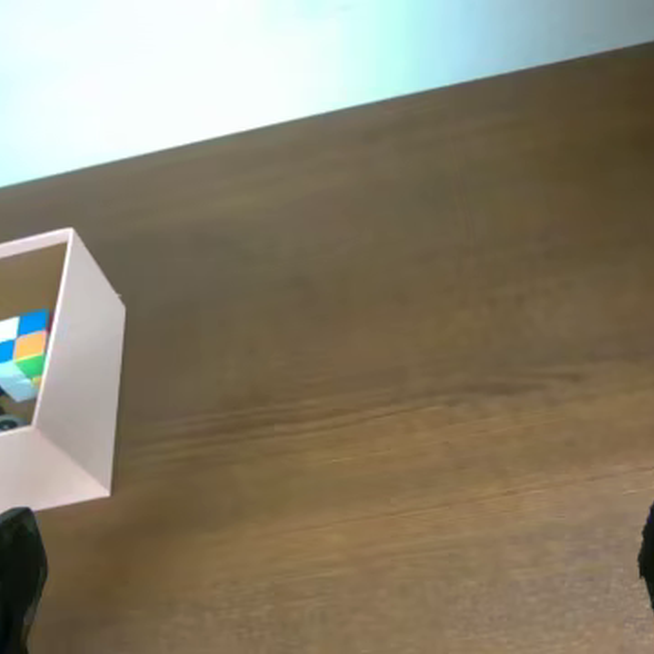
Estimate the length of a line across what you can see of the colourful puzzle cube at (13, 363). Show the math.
True span: about 6.6 cm
Opposite edges: (10, 396), (19, 316)
Span in the image = sqrt((19 - 10)^2 + (396 - 316)^2) = 81 px
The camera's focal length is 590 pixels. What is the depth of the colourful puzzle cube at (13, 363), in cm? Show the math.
Distance = focal length * true span / span in the image = 590 * 6.6 / 81 = 48.1 cm
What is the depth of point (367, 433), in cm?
42.8
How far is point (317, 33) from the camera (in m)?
0.64
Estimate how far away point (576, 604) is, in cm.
33.8
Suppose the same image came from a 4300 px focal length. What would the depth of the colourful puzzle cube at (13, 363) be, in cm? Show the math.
Distance = focal length * true span / span in the image = 4300 * 6.6 / 81 = 350.4 cm
